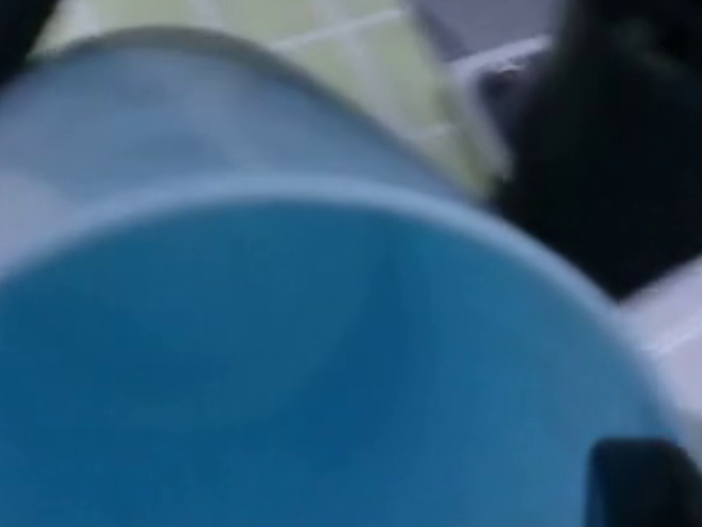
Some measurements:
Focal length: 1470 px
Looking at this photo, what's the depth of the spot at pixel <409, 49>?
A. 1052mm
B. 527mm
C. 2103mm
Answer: B. 527mm
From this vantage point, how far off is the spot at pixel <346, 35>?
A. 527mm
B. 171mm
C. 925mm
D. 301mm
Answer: A. 527mm
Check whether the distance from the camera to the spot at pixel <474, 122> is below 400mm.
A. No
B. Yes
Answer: A. No
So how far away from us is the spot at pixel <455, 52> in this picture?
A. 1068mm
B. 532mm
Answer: B. 532mm
